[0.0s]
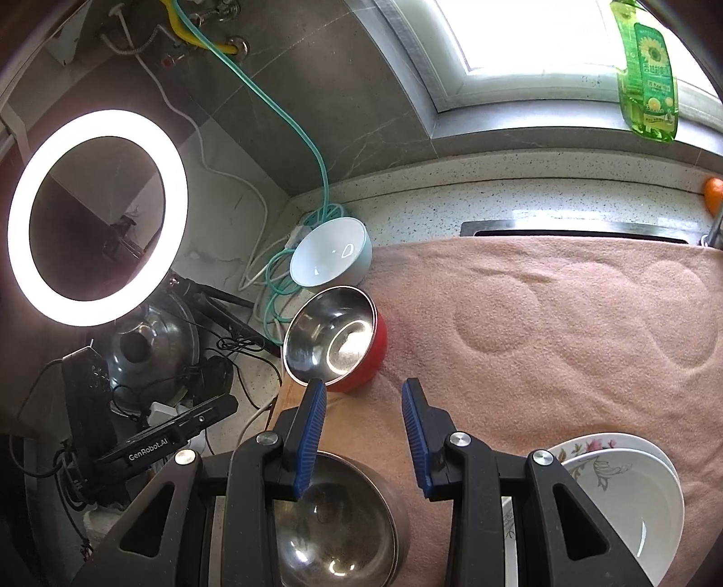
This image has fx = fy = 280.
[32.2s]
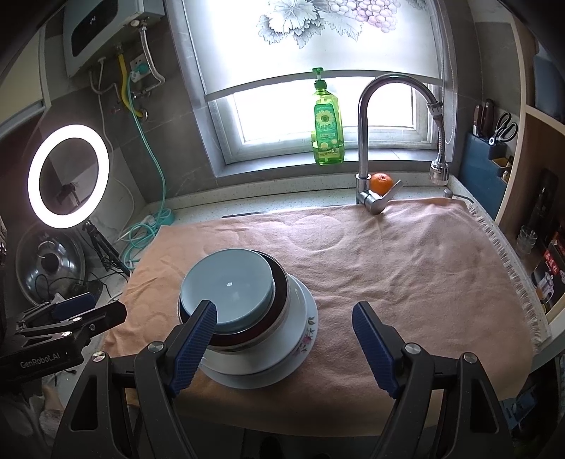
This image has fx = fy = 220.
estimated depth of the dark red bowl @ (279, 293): 23.4 cm.
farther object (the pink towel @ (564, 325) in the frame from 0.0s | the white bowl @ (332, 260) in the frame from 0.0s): The white bowl.
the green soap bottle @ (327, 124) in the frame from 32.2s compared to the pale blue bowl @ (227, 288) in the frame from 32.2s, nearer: The pale blue bowl.
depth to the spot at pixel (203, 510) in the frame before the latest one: 5.4 cm.
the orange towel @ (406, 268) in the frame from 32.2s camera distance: 34.0 cm.
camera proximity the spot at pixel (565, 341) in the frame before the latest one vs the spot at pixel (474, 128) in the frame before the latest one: The spot at pixel (565, 341) in the frame before the latest one.
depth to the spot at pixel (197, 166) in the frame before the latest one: 39.7 cm.
